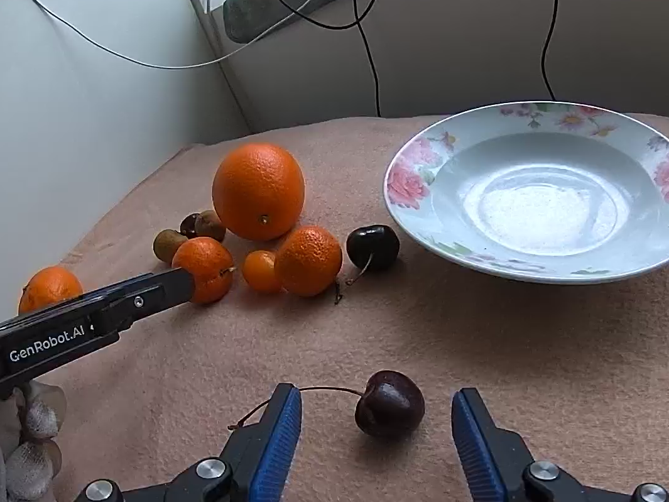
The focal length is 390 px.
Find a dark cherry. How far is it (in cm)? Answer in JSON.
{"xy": [392, 404], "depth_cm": 12.7}
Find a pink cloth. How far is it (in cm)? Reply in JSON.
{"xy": [632, 404], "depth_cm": 11.6}
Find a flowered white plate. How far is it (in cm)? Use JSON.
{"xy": [524, 191], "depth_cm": 21.4}
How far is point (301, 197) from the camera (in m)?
0.25
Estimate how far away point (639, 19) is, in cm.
26.6
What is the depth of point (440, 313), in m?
0.17
